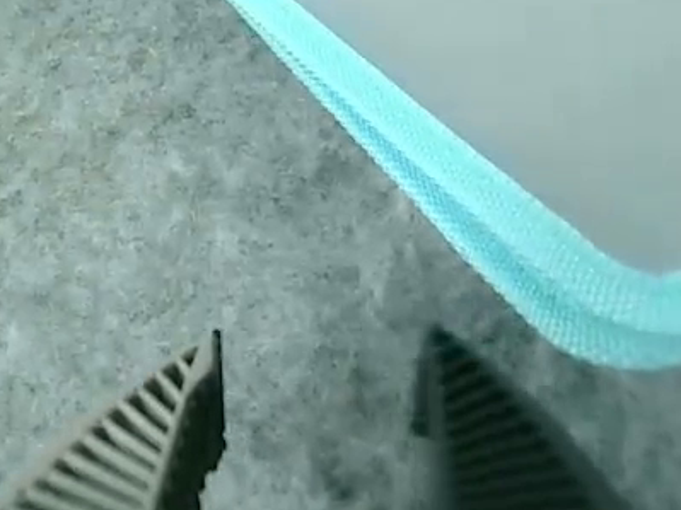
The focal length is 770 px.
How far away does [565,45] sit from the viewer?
0.577 ft

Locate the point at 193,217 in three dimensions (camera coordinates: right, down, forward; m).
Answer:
(-0.035, -0.009, 0.182)

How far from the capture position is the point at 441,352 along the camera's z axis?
0.409ft

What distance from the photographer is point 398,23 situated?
18.7 centimetres

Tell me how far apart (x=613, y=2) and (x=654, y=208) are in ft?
0.167

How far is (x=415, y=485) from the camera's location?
153mm

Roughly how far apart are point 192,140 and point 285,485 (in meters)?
0.085

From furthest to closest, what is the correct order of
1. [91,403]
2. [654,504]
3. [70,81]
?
[70,81] > [91,403] > [654,504]

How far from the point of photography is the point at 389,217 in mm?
171

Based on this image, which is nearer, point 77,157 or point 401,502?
point 401,502

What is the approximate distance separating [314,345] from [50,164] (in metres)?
0.087

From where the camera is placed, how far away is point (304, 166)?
0.590ft

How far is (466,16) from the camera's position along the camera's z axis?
0.602 ft

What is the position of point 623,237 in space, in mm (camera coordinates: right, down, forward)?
(57, -4, 159)

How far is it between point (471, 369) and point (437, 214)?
0.178ft

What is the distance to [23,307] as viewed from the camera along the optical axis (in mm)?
184

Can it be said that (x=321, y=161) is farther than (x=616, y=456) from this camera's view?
Yes

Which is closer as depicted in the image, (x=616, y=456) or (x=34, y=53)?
(x=616, y=456)

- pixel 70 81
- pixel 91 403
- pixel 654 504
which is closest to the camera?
pixel 654 504

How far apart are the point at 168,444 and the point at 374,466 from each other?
6.7 cm

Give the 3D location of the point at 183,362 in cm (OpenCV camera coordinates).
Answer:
(-2.4, 1.6, 11.6)

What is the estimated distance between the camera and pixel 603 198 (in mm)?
162
